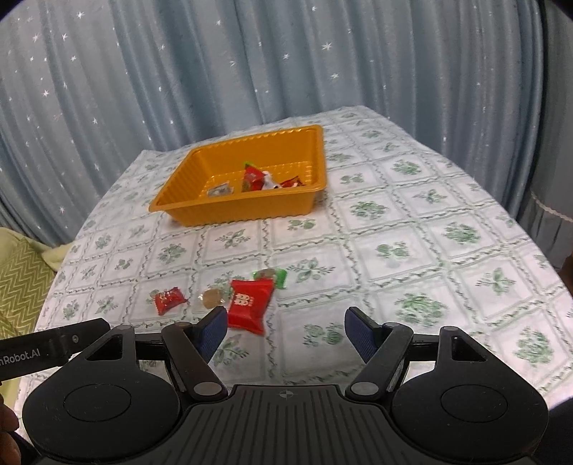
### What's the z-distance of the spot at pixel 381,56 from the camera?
70.4 cm

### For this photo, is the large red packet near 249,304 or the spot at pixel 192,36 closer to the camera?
the large red packet near 249,304

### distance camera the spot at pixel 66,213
91.9 cm

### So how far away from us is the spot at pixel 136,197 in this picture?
57.8 cm

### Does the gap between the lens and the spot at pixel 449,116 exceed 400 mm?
yes

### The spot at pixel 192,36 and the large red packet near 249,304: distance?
86.3 cm

